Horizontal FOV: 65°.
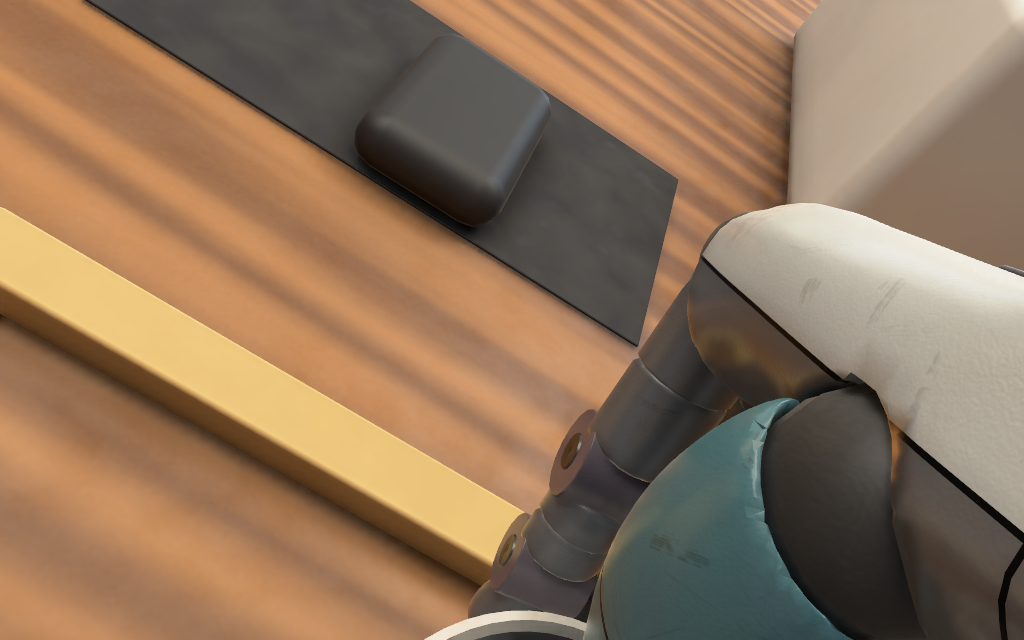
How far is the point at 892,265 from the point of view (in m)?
0.104

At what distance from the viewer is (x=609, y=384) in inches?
16.85

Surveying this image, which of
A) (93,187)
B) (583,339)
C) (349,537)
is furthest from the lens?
(583,339)

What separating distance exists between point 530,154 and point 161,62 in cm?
20.5

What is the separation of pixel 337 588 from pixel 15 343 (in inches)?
5.71

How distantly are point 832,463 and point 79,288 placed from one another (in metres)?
0.283

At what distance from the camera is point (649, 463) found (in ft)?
0.552

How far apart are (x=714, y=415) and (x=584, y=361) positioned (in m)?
0.264

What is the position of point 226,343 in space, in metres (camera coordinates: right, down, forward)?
(-0.109, 0.009, 0.310)

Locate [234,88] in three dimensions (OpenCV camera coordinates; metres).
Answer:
(-0.145, -0.121, 0.423)

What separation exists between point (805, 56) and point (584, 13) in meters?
0.261

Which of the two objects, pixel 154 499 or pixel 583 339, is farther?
pixel 583 339

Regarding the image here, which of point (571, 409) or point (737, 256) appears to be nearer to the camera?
point (737, 256)

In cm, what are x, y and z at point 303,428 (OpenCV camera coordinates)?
(-7.8, 4.1, 30.4)

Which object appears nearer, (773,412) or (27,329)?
(773,412)

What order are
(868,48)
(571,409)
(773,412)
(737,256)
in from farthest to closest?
(868,48), (571,409), (737,256), (773,412)

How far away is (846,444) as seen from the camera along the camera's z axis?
0.090m

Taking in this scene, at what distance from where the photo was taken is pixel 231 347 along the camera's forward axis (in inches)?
12.22

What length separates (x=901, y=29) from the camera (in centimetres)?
62.3

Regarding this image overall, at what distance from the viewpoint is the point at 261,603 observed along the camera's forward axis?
277 mm

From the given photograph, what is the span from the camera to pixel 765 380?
12.0 cm

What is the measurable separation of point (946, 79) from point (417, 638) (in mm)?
458

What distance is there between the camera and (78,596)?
25.2 cm
